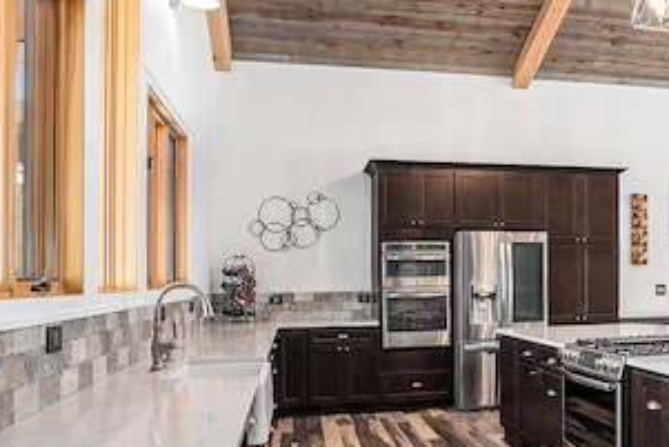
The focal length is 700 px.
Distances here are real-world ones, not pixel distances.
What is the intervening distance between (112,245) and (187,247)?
6.76 feet

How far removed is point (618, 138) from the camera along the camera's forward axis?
709cm

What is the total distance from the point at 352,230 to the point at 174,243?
2.14 metres

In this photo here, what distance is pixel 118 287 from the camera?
319 centimetres

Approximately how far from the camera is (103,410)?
7.05ft

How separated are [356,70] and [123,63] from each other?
3.93 m

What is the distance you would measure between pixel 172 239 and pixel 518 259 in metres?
2.96

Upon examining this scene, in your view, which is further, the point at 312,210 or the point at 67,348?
the point at 312,210

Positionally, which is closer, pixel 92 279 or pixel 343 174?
pixel 92 279

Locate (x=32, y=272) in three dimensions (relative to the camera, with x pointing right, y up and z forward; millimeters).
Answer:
(-936, -166, 2464)

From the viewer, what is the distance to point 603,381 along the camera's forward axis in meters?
3.12

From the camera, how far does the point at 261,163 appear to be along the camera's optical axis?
22.3 feet

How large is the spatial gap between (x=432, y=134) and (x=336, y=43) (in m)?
1.22

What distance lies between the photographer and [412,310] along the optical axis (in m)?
6.15

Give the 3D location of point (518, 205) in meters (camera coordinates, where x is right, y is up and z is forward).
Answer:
(1.70, 0.17, 6.30)

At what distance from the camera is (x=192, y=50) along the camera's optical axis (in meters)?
5.21

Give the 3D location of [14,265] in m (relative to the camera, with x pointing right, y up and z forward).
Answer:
(-0.88, -0.13, 2.19)

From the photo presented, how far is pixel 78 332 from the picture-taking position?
8.20 feet

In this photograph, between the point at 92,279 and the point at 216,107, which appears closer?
the point at 92,279

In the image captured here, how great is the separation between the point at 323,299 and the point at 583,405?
11.7ft

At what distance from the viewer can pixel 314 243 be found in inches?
266
